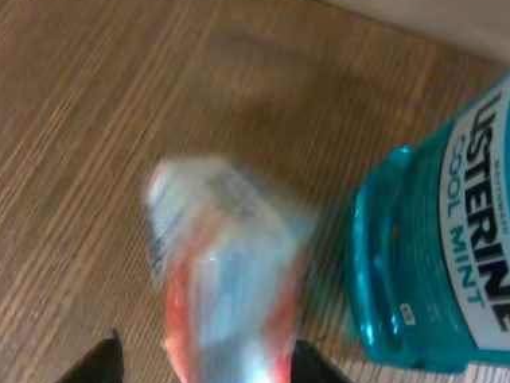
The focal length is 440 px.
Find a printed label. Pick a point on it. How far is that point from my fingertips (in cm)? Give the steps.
Where the fingertips would meet: at (204, 360), depth ≈ 9.5 cm
Printed label: at (501, 309), depth ≈ 8.7 cm
Forward = object depth − fingertip depth = 8.7 − 9.5 = -0.8 cm
Right of the fingertips ≈ 6.0 cm
Down from the fingertips ≈ -1.3 cm
Distance = √(forward² + right² + down²) = √((-0.8)² + 6.0² + (-1.3)²) = 6.2 cm
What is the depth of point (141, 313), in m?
0.170
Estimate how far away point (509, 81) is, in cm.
9.6
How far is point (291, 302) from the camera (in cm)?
17.0
